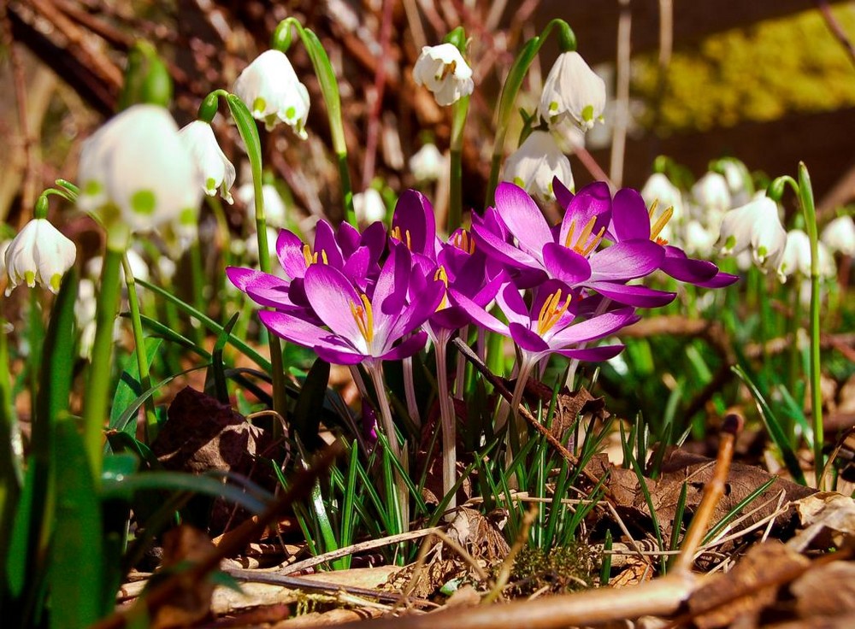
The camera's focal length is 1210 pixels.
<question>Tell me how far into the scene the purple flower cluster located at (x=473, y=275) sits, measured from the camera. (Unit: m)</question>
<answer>About 0.350 m.</answer>
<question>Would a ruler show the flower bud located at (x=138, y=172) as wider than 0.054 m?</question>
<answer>No.</answer>
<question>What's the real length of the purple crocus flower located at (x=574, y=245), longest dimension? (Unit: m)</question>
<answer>About 0.061 m.</answer>
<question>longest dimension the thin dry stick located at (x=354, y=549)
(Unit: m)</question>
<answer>I'd say 0.047 m.</answer>
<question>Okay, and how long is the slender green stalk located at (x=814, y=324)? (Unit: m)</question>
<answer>close to 0.113 m</answer>
